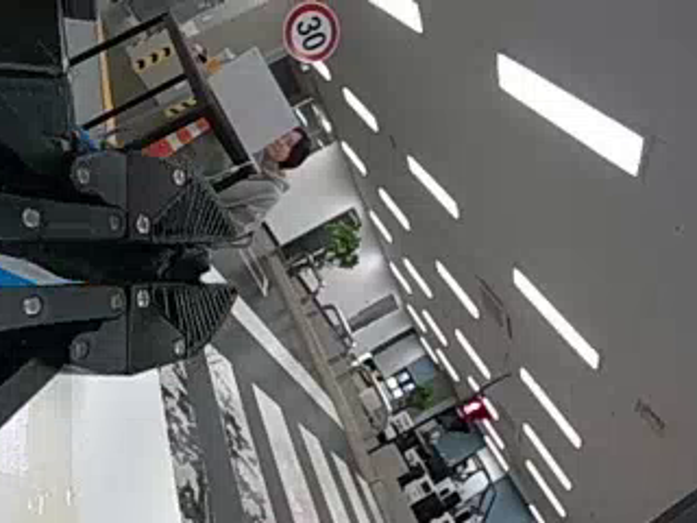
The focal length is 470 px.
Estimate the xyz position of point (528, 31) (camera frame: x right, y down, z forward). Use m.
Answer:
(1.083, -1.388, 2.757)

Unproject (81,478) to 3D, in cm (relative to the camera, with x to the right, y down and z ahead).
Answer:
(-23.2, 19.0, 43.0)

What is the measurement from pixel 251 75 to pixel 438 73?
266.3cm

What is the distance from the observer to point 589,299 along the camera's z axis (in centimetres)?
367.6

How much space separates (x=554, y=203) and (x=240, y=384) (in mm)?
2689

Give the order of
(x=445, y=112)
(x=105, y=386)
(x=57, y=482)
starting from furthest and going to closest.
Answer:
(x=445, y=112) → (x=105, y=386) → (x=57, y=482)

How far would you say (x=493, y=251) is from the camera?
5.06 metres

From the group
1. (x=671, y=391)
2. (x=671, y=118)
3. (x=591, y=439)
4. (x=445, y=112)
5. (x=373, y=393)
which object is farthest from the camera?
(x=373, y=393)

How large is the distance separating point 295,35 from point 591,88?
220.0 centimetres

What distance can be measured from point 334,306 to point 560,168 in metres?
5.79

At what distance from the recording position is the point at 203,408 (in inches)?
108.68

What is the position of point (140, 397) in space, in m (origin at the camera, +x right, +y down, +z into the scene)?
(-0.253, 0.166, 0.596)

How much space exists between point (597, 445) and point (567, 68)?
442.1 cm

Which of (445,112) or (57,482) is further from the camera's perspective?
(445,112)

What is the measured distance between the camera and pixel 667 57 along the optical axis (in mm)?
1949

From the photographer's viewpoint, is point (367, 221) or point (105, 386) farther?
point (367, 221)

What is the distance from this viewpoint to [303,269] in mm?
8510

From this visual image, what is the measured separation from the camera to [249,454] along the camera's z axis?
295.0 centimetres

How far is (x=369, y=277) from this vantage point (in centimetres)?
851.0

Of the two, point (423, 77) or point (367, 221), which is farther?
point (367, 221)

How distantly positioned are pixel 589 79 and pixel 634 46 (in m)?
0.39

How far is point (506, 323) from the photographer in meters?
5.88

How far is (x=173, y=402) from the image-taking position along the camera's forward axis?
8.046ft
